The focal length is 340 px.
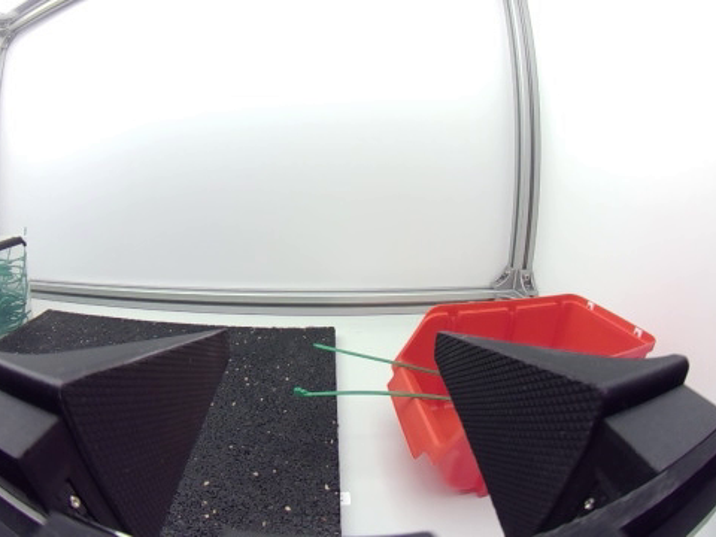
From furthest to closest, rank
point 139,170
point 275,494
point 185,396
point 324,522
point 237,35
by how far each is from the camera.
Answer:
point 139,170 > point 237,35 > point 275,494 > point 324,522 > point 185,396

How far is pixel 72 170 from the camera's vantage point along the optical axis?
530 millimetres

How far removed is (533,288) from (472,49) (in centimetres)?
48.1

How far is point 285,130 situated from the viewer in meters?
0.559

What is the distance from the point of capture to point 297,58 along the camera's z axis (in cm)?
52.3

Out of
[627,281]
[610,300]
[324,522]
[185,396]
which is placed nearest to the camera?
[185,396]

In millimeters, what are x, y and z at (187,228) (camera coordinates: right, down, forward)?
(-328, -74, 593)

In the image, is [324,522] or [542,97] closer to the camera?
[324,522]

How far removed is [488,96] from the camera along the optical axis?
56.5 centimetres

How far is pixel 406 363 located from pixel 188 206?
49.8cm

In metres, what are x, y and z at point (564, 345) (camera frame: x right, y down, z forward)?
(0.249, 0.094, 0.346)

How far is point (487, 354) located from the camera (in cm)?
8.6

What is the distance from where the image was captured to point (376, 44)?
1.723ft

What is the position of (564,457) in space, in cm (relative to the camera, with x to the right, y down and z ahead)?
(4.3, 3.9, 5.2)

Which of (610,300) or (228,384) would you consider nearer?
(228,384)

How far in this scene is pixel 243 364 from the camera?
40.9 centimetres

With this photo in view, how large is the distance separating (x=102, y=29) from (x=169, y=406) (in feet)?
2.786

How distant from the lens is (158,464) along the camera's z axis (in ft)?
0.211

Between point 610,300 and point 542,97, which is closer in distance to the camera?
point 610,300

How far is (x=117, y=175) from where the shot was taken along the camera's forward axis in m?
0.547

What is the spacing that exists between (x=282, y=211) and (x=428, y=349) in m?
0.389

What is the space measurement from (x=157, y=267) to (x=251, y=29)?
1.677 feet

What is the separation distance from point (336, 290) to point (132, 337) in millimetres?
374
